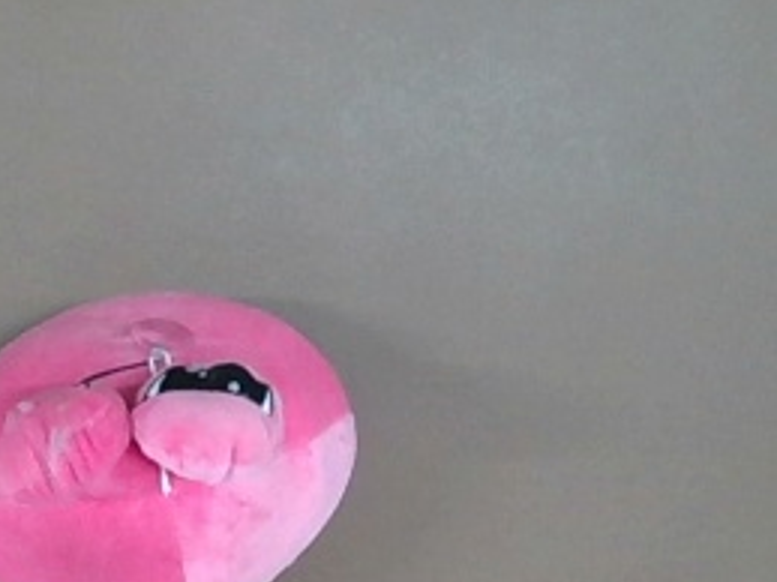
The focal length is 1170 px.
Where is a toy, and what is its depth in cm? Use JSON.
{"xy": [148, 451], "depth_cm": 43.3}
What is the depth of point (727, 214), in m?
0.582
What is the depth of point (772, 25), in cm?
56.9
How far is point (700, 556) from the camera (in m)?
0.606
